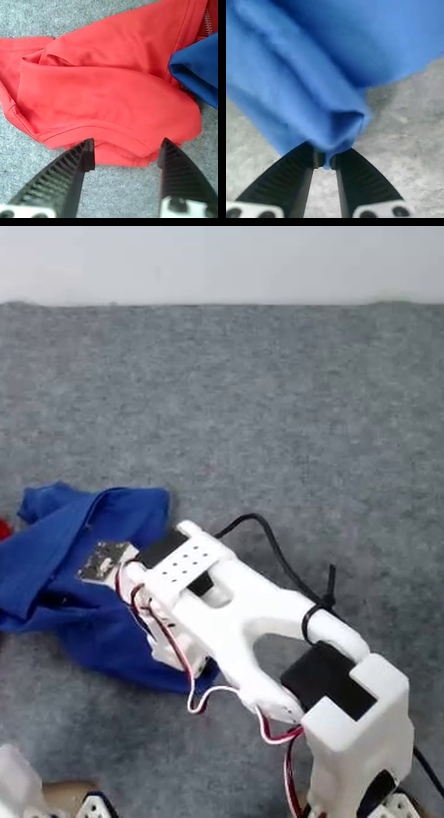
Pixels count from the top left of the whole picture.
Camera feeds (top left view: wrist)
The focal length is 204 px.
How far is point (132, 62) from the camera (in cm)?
22.4
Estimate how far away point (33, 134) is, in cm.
25.0
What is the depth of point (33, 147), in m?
0.286
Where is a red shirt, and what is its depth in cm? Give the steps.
Pixel: (111, 90)
Edges: (98, 21), (128, 165)
Apparent size = √((128 - 98)² + (165 - 21)²) = 147 px
Physical size ≈ 17.0 cm
Depth = focal length · physical size / apparent size = 204 · 17.0 / 147 = 23.6 cm
